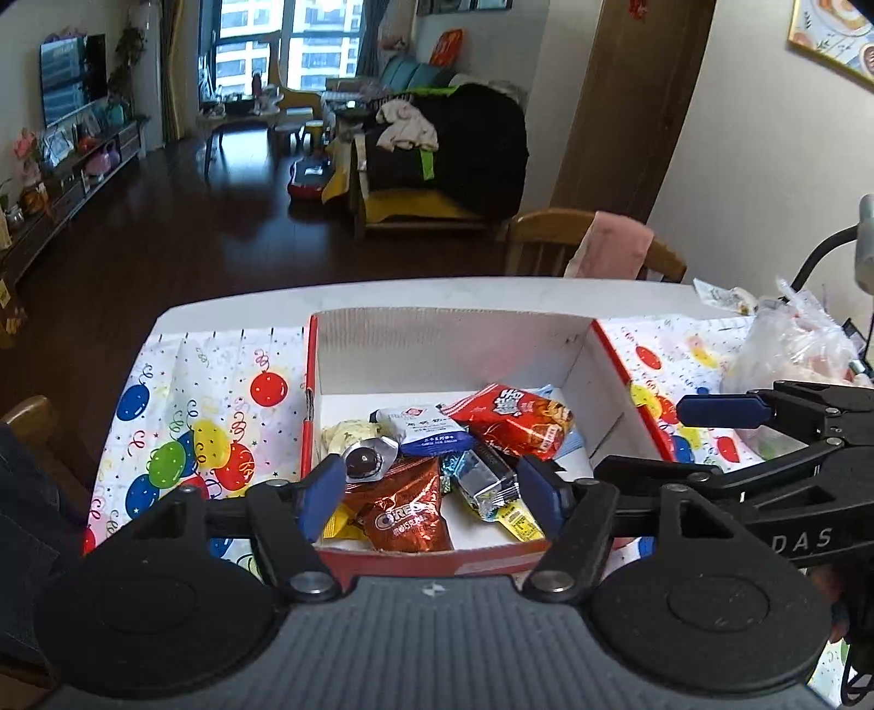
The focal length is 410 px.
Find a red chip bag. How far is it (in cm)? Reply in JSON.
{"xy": [520, 422], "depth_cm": 33.8}
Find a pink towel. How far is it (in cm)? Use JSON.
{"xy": [614, 247], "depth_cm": 83.2}
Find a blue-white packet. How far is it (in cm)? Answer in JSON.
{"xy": [420, 430], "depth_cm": 32.6}
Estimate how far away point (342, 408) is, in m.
0.406
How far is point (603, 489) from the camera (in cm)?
9.6
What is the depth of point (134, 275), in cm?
166.9
